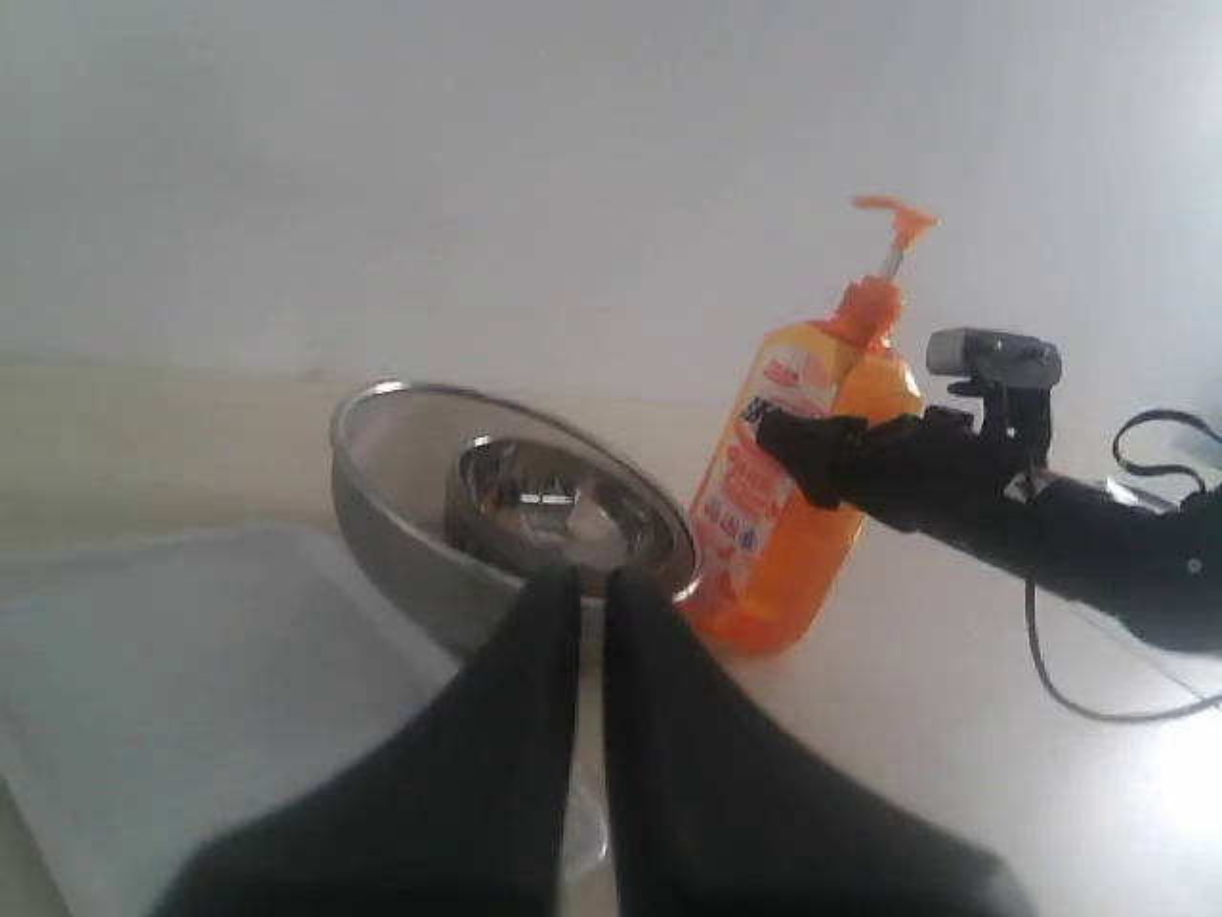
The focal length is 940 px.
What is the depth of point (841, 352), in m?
0.54
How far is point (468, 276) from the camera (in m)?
0.78
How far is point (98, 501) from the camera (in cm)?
49.6
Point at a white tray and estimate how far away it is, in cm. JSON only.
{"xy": [193, 679], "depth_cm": 40.3}
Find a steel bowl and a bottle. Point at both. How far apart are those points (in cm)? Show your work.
Steel bowl: pixel (405, 438), depth: about 55.1 cm
Bottle: pixel (774, 549), depth: about 56.6 cm
Gap in the image plane: about 22.9 cm
Depth gap = 56.6 - 55.1 = 1.5 cm
Distance = sqrt(gap in the image plane^2 + depth gap^2) = sqrt(22.9^2 + 1.5^2) = 22.9 cm
